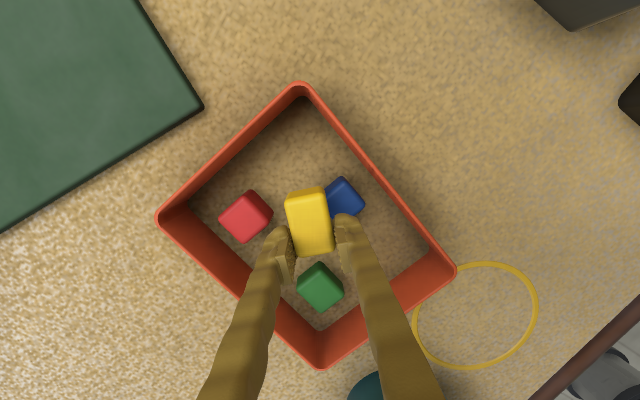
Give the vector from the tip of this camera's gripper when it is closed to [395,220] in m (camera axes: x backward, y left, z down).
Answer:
(-0.051, -0.069, -0.008)

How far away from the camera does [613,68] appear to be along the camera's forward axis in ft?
0.645

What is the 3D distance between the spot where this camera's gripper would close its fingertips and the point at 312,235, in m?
0.015

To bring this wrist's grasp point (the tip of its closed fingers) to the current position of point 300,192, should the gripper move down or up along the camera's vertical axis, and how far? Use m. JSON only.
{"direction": "up", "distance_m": 0.031}

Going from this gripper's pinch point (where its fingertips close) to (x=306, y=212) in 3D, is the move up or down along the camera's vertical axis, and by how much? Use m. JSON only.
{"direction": "up", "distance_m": 0.018}

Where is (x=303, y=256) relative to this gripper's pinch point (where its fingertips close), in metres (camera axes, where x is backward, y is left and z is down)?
(0.011, 0.007, 0.010)

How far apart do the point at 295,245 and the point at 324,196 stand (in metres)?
0.036

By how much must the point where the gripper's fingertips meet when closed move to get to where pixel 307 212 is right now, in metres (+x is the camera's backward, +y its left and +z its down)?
(0.018, 0.004, -0.018)

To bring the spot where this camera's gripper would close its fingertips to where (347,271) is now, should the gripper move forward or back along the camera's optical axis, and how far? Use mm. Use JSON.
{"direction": "back", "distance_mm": 33}

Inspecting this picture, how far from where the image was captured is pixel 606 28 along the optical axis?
0.623ft

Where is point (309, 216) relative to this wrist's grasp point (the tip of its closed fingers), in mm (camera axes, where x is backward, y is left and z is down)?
(18, 3, -16)

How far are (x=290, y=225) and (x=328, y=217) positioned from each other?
2.4 cm

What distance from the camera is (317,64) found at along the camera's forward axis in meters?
0.191

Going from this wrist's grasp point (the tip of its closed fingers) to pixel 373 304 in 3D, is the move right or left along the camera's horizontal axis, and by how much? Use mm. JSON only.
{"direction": "right", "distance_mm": 21}

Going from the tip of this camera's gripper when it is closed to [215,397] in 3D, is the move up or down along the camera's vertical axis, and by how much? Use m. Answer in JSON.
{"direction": "down", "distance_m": 0.024}

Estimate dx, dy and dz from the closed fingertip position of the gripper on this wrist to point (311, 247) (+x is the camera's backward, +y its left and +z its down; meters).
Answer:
(0.013, 0.002, 0.004)

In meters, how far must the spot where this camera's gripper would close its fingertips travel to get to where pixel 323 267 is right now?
0.061

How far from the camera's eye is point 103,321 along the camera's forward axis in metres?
0.241

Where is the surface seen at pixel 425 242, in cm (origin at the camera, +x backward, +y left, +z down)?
(-22.9, -9.4, 3.8)

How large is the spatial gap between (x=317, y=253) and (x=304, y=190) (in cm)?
4.1
